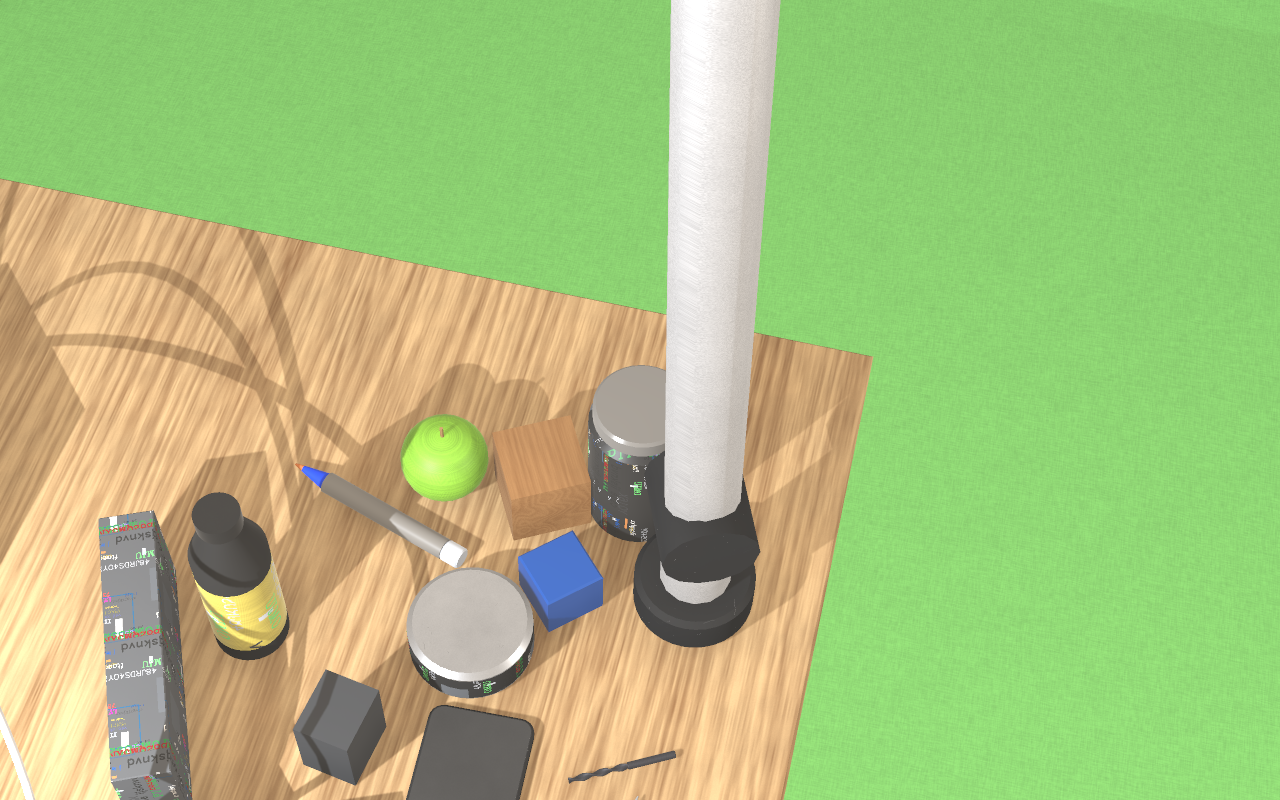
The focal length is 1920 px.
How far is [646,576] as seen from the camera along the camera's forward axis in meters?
1.302

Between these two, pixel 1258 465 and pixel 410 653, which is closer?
pixel 410 653

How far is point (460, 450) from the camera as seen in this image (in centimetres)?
133.2

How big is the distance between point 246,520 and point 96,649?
0.577 ft

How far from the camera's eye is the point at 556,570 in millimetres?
1294

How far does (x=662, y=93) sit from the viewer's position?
2563 millimetres

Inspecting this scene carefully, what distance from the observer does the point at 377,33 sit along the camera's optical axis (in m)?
2.610

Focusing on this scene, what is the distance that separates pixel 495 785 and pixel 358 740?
95 millimetres

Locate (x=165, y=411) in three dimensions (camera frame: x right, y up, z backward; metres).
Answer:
(-0.349, -0.008, -1.407)

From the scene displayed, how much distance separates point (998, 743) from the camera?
2.058 metres

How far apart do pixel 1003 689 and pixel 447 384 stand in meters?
0.919

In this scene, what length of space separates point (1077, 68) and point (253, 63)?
3.660 feet

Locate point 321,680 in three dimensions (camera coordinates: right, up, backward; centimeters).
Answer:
(-20.4, -18.0, -123.0)

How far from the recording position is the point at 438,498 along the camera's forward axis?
1345 mm

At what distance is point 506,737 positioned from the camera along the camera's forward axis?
4.145ft

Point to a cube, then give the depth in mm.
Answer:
[560,580], 1290 mm

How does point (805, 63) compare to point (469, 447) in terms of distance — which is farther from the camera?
point (805, 63)

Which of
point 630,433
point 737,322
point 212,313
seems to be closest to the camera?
point 737,322
